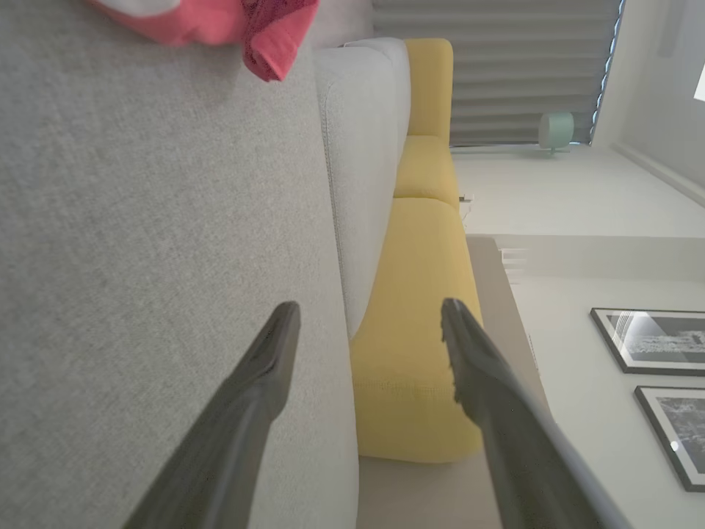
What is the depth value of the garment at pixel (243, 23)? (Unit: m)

0.17 m

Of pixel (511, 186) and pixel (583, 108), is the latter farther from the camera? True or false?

True

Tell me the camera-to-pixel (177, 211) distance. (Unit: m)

0.16 m

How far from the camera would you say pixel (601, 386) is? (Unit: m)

1.39 m

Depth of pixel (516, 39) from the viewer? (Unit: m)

3.13 m

